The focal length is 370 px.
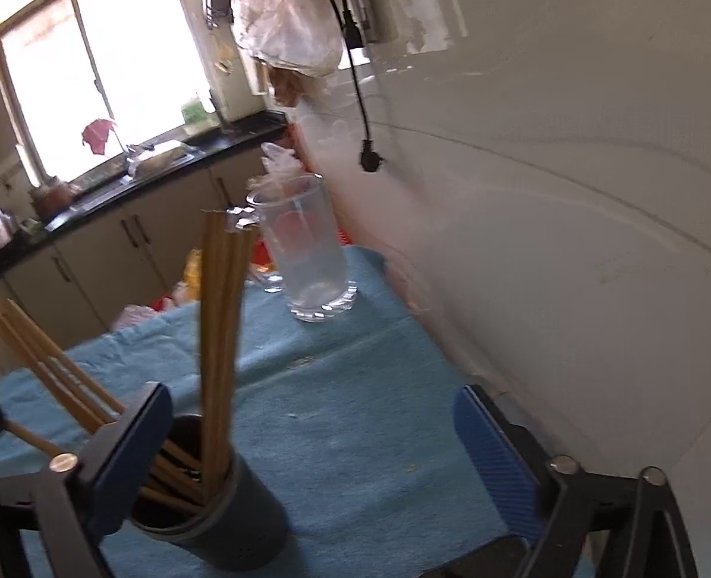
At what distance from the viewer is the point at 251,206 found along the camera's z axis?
1.175 feet

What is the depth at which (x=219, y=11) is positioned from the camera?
43.76 inches

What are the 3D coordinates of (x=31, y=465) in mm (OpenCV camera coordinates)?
(-383, 221, 270)

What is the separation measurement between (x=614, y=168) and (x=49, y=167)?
229.8 cm

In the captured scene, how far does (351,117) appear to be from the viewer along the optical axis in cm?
63.4

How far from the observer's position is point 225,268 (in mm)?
134

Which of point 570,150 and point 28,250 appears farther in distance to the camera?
point 28,250

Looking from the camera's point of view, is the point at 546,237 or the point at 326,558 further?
the point at 546,237

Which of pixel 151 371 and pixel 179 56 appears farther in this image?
pixel 179 56

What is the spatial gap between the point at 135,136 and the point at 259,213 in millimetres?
1732

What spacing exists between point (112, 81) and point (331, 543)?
2095mm

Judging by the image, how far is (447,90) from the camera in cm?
33.4

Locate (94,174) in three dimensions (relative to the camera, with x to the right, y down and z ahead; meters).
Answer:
(-1.392, -0.626, 1.533)

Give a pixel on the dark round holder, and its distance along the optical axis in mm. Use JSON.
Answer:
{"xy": [224, 514], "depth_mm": 153}

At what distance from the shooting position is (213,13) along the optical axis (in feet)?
3.667

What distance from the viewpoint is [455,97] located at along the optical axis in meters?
0.330

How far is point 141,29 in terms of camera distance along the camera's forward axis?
1272mm

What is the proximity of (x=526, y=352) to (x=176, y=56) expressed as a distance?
6.404ft
